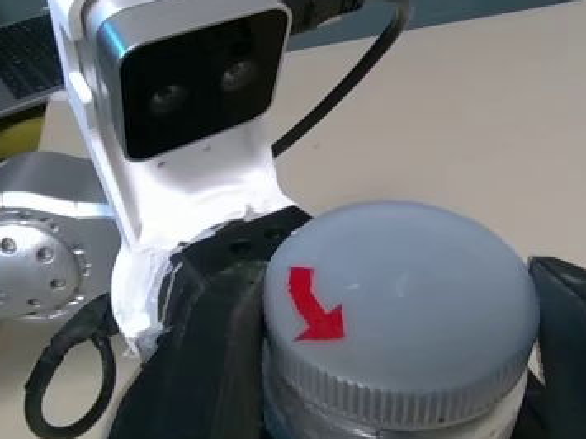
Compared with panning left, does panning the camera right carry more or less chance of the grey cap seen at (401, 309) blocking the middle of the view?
More
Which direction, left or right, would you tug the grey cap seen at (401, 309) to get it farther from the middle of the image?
Right
